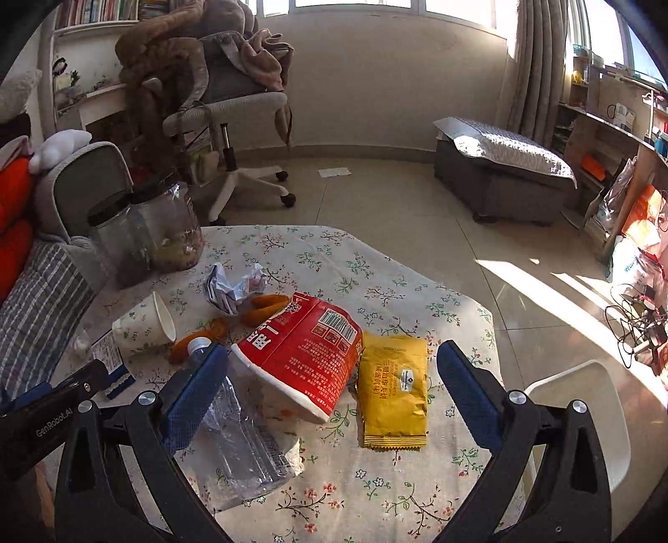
Input: Which is further into the scene, point (314,255) or point (201,369)? Answer in a sentence.
Output: That would be point (314,255).
Input: what is distance of point (222,327) to the camera
In cm, please. Tell me briefly.
Output: 29.2 centimeters or so.
Input: Estimate the distance between the camera and point (222,87). In cm, please. Answer in a sentence.
Output: It's 70.9 centimeters away.
